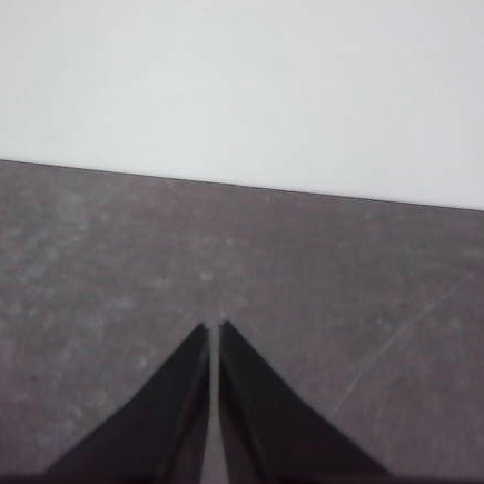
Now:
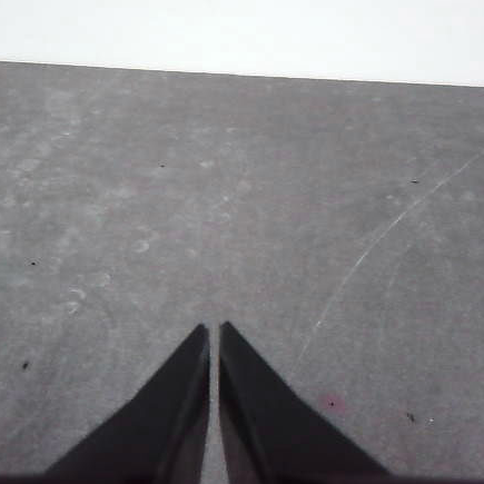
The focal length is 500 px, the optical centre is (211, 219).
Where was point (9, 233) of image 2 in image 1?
[13, 343]
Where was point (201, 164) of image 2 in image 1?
[201, 276]
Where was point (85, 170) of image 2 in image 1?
[90, 278]
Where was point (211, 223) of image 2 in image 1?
hidden
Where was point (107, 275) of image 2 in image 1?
[105, 393]
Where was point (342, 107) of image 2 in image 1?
[335, 223]
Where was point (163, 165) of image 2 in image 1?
[164, 276]
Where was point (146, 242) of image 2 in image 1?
[144, 358]
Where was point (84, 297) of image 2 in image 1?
[81, 417]
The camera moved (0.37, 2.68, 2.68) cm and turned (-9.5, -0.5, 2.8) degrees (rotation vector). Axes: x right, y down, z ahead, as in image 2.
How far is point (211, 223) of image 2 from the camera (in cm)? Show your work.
Same point in image 1: hidden, so can't triangulate
Depth: about 38.6 cm
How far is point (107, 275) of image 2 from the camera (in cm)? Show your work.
Same point in image 1: (105, 393)
Lens distortion: small
Without the rotation = (105, 393) rotated by (9.5, 0.5, -2.8) degrees = (120, 309)
Disparity in y = 309 - 275 = 34 px
Pixels from centre = 309 - 219 = 90 px
Depth = (focal length * move down - pixels from centre * move ahead) / disparity = (500 * 2.68 - 90 * 2.68) / 34 = (1340 - 241.2) / 34 = 1098.8 / 34 = 32.3 cm
